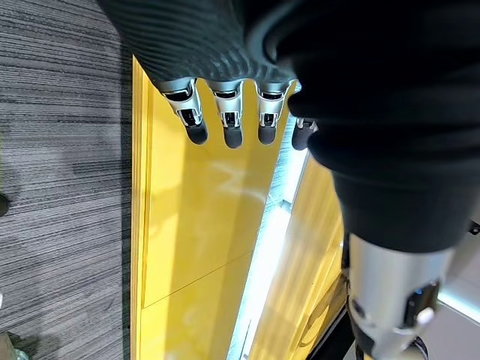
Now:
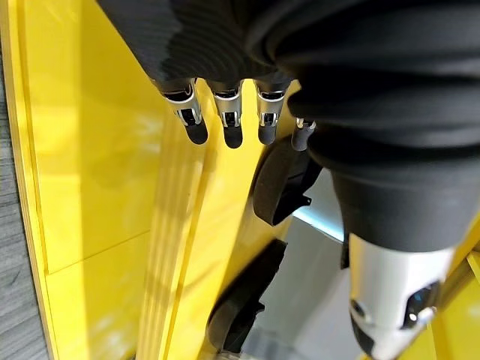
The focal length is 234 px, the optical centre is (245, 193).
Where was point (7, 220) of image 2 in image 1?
[112, 255]
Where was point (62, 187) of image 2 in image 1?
[163, 233]
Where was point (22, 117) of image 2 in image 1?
[145, 180]
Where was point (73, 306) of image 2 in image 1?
[156, 337]
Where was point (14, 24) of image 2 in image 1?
[148, 111]
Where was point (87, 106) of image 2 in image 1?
[189, 167]
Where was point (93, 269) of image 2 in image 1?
[174, 304]
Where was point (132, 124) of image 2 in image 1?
[218, 177]
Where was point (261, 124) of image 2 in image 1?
on the gripper
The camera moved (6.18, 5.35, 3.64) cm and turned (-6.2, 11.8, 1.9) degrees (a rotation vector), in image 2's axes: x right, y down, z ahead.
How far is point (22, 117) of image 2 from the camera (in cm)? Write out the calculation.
In image 1: (145, 180)
Lens distortion: small
Without the rotation = (145, 180) rotated by (6.2, -11.8, -1.9) degrees = (79, 156)
Disparity in x = 79 - 22 = 57 px
Pixels from centre = 79 - 245 = -166 px
Depth = (focal length * move right - pixels from centre * move ahead) / disparity = (234 * 6.18 - (-166) * 3.64) / 57 = (1446.12 - (-604.24)) / 57 = 2050.36 / 57 = 36.0 cm
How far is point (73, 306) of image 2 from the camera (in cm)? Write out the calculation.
In image 1: (156, 337)
Lens distortion: small
Without the rotation = (156, 337) rotated by (6.2, -11.8, -1.9) degrees = (108, 320)
Disparity in x = 108 - 73 = 35 px
Pixels from centre = 108 - 245 = -137 px
Depth = (focal length * move right - pixels from centre * move ahead) / disparity = (234 * 6.18 - (-137) * 3.64) / 35 = (1446.12 - (-498.68)) / 35 = 1944.8 / 35 = 55.6 cm
